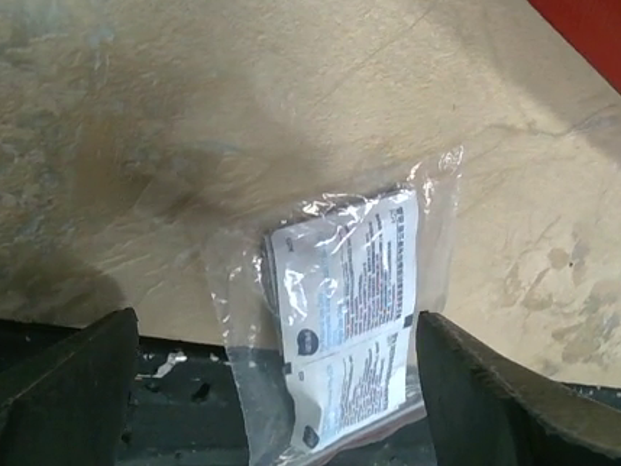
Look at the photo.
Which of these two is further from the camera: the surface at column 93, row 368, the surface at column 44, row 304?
The surface at column 44, row 304.
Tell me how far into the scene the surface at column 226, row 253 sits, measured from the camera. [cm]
15.8 cm.
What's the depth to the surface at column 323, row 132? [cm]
15.1 cm.
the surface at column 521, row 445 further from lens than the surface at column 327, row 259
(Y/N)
N.
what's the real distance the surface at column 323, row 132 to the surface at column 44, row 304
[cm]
8.4 cm.
